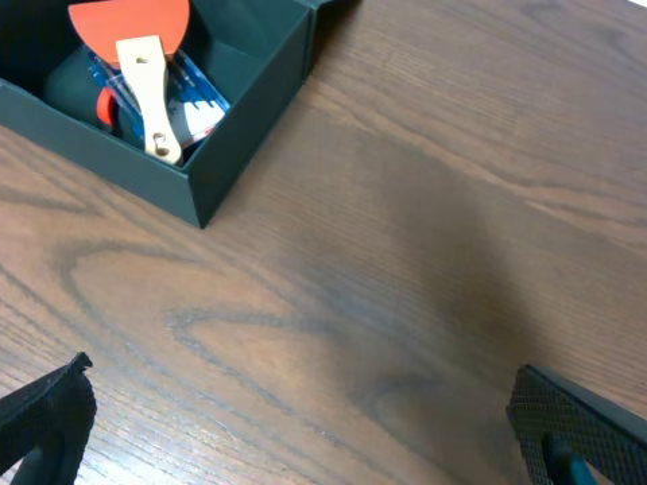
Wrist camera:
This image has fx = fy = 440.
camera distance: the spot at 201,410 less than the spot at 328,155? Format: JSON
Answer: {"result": true}
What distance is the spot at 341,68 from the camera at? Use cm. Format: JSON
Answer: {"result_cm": 42.2}
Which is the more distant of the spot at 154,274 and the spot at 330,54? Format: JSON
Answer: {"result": "spot at 330,54"}
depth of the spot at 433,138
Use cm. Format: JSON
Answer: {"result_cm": 40.3}
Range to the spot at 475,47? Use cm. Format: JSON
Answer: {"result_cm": 46.0}
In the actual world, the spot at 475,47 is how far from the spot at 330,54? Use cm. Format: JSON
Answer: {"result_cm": 15.4}
